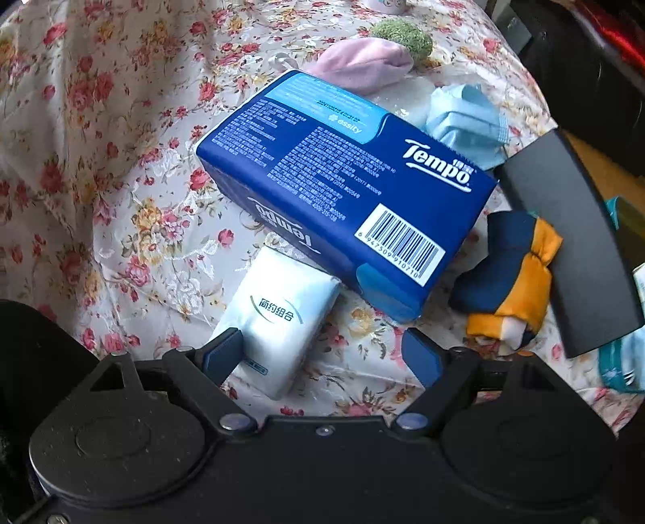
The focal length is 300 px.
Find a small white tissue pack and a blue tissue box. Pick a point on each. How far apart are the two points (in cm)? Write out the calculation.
Small white tissue pack: pixel (278, 318), depth ≈ 14.5 cm
Blue tissue box: pixel (343, 189), depth ≈ 14.2 cm
Offset in the image plane ≈ 7.0 cm
Depth offset = 14.5 − 14.2 = 0.3 cm
Straight-line distance = √(offset in the image plane² + depth offset²) = √(7.0² + 0.3²) = 7.0 cm
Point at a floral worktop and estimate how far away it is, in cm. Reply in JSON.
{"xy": [100, 161], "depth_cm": 20.8}
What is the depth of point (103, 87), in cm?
18.3
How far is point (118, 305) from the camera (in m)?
0.180
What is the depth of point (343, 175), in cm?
14.4
